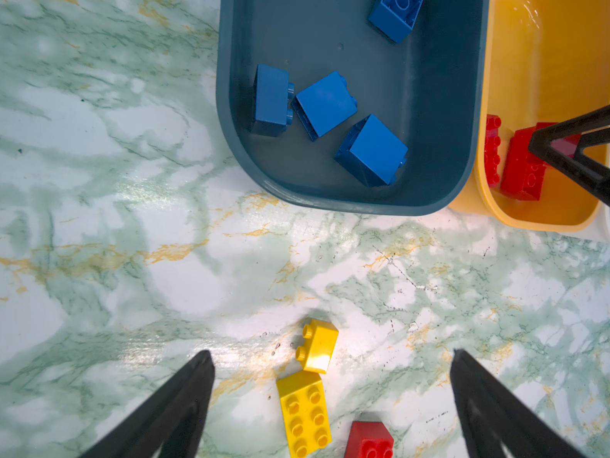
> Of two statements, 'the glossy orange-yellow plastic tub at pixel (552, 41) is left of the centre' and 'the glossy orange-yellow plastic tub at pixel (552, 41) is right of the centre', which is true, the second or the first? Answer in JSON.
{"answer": "the second"}
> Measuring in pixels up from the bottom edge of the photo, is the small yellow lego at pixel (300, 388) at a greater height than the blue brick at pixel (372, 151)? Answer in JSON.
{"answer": "no"}
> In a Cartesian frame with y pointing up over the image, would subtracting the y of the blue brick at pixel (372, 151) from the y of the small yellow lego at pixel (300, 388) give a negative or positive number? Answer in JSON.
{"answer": "negative"}
